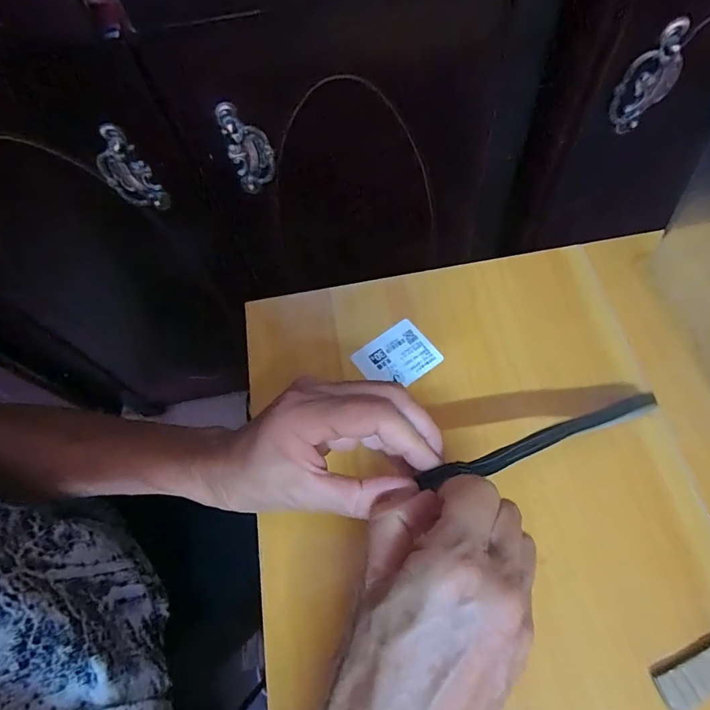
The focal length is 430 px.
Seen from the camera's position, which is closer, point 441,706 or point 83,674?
point 441,706

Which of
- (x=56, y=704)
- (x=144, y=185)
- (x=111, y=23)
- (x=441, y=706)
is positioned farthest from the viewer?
(x=144, y=185)

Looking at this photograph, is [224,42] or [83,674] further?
[224,42]

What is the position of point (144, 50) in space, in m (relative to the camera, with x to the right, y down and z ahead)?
(-0.161, -0.233, 0.363)

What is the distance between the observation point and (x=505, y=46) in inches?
16.13

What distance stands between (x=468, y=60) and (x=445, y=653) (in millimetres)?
472

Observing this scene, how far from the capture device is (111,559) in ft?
0.965

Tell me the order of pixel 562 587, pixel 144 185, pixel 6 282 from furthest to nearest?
pixel 6 282 → pixel 144 185 → pixel 562 587

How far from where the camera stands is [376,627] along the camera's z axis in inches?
5.97

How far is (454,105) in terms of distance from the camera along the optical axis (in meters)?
0.465

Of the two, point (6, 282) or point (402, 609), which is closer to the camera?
point (402, 609)

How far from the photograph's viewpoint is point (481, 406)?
0.324 m

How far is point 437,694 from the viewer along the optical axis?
0.452 ft

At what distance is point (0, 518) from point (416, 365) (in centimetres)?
27.5

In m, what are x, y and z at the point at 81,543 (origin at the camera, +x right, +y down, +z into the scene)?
(-0.173, 0.121, 0.277)

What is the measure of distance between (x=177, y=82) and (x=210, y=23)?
59 mm

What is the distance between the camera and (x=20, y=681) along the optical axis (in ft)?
0.690

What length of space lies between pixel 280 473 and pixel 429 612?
9.8 cm

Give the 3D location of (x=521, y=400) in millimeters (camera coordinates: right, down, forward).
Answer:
(126, 35, 320)

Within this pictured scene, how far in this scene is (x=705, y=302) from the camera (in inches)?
13.06

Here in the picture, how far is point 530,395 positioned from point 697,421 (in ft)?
0.426

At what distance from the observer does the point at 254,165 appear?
44.9cm

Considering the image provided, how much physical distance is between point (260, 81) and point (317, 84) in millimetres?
49
